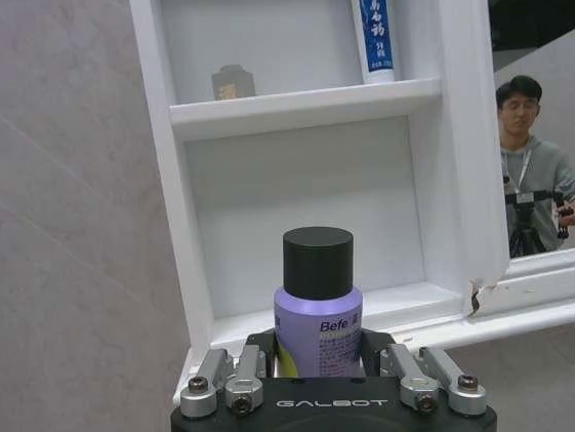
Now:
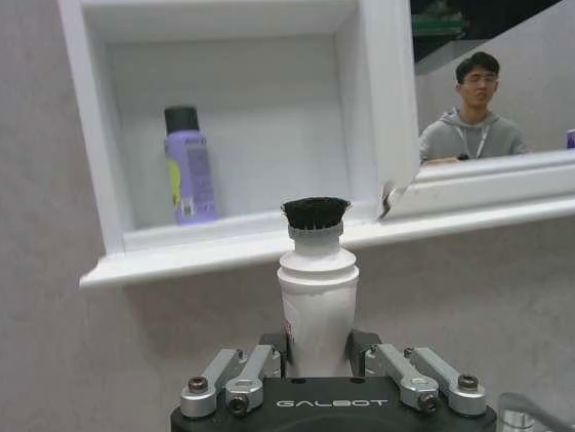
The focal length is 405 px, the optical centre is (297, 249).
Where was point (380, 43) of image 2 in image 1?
[467, 139]
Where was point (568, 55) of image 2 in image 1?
out of view
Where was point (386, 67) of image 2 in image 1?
[474, 162]
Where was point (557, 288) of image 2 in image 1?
out of view
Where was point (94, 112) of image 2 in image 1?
[183, 223]
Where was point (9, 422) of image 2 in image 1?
out of view
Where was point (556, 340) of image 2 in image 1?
out of view
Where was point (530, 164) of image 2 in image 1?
out of view
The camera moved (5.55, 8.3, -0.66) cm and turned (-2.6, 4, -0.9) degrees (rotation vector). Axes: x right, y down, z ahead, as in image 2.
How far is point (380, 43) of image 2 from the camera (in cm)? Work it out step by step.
Same point in image 1: (467, 139)
Lens distortion: small
With the camera's turn undone = (467, 139) rotated by (2.6, -4, 0.9) degrees = (438, 125)
Parallax in y = 125 - 43 = 82 px
Pixels from centre = 125 - 249 = -124 px
Depth = (focal length × move down - pixels from centre × move ahead) / parallax = (405 × 8.3 - (-124) × (-0.66)) / 82 = (3361.5 - 81.84) / 82 = 3279.66 / 82 = 40.0 cm
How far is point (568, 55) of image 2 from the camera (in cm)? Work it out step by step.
Same point in image 1: out of view, so can't triangulate
Depth ≈ 52.3 cm
